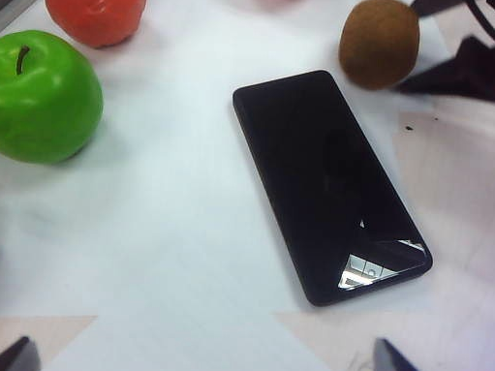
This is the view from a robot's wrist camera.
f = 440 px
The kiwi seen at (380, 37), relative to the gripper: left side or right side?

Right

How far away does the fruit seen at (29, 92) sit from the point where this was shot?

About 0.249 metres

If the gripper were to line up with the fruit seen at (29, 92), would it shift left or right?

Left

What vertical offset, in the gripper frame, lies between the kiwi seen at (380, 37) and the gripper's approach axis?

Up by 0.010 metres

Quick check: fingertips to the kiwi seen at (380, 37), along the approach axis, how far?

About 0.253 metres

